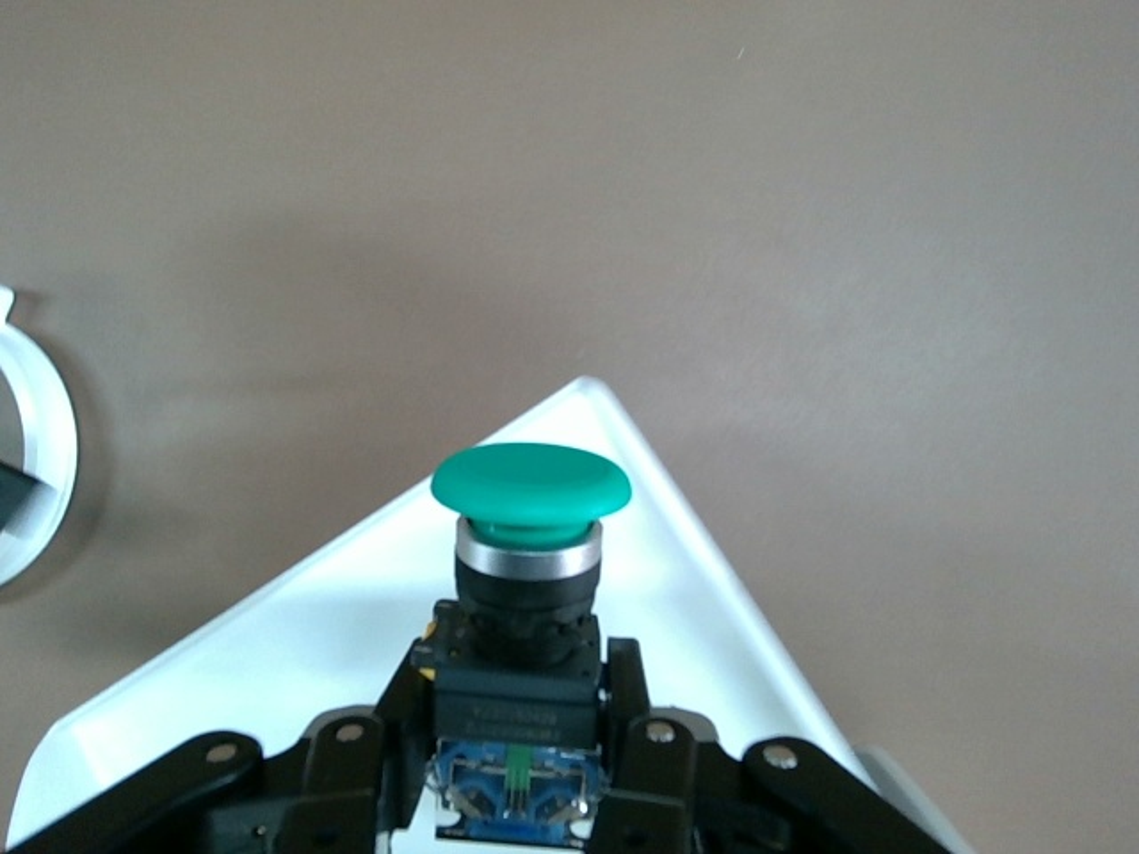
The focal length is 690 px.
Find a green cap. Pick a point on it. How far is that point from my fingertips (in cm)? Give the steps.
Where the fingertips would meet: pixel (528, 680), depth ≈ 16.4 cm
Green cap: pixel (527, 493), depth ≈ 12.9 cm
Forward = object depth − fingertip depth = 12.9 − 16.4 = -3.5 cm
Right of the fingertips ≈ 0.2 cm
Down from the fingertips ≈ -4.8 cm
Distance = √(forward² + right² + down²) = √((-3.5)² + 0.2² + (-4.8)²) = 5.9 cm
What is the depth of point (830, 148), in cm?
32.8
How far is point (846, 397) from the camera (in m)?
0.321
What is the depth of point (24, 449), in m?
0.346
